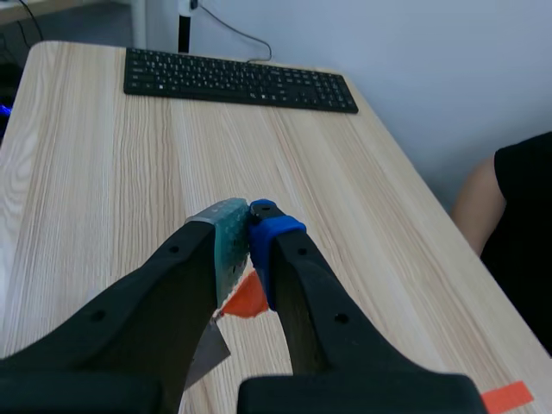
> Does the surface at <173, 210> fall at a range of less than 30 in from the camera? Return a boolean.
True
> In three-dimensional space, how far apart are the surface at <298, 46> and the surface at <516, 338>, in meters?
0.676 m.
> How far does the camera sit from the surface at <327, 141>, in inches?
22.3 in.
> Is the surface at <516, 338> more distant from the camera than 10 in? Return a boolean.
True
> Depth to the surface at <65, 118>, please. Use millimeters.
452 mm.
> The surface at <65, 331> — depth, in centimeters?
6.1 cm.
